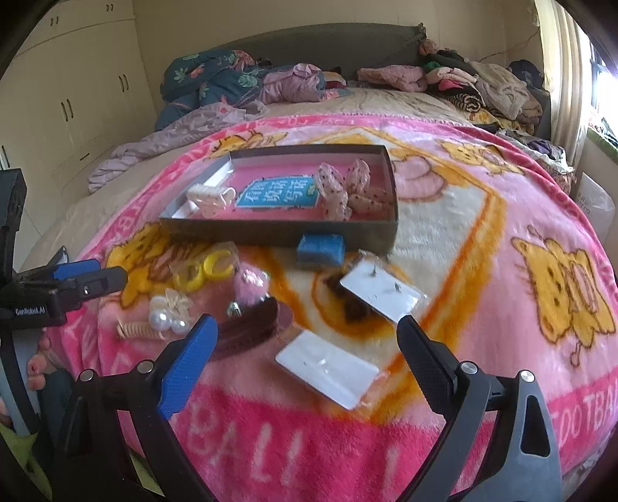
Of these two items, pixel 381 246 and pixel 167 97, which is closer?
pixel 381 246

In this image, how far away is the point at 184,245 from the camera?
29.4 centimetres

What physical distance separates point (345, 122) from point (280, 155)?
1.060 ft

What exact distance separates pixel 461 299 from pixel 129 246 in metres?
0.457

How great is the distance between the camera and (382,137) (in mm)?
496

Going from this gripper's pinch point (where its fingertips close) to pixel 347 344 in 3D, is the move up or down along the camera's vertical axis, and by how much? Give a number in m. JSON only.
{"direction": "down", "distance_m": 0.036}

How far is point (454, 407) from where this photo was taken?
0.053m

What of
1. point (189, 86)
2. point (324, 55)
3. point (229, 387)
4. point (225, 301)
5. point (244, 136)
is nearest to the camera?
point (229, 387)

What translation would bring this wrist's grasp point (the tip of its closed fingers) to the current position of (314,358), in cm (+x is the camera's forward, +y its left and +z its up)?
(3.2, -0.5, -4.0)

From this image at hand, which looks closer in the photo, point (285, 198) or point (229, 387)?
point (229, 387)

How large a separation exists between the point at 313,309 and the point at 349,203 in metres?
0.137

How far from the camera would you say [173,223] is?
27.2cm

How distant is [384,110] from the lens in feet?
2.561

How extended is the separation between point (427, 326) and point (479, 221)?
17.8cm

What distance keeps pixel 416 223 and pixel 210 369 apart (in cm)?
27.2

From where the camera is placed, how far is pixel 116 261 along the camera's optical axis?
270 mm

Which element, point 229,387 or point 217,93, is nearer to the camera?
point 229,387

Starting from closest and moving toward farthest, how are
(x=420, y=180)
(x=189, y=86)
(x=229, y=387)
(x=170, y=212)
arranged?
(x=229, y=387) < (x=170, y=212) < (x=420, y=180) < (x=189, y=86)

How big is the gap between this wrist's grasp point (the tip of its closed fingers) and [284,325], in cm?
5.5

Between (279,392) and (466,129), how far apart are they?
0.804 m

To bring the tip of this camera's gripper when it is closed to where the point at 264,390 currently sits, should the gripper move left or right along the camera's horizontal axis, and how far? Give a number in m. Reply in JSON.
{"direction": "left", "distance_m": 0.034}

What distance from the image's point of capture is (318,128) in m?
0.577

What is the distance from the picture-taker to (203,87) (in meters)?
0.988

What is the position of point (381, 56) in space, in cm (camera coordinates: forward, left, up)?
(131.0, -58.8, 155.4)

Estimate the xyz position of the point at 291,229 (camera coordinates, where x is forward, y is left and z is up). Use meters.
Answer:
(0.236, 0.015, 0.025)

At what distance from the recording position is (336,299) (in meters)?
0.206

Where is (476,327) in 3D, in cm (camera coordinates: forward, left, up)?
(16.1, -14.8, -6.4)
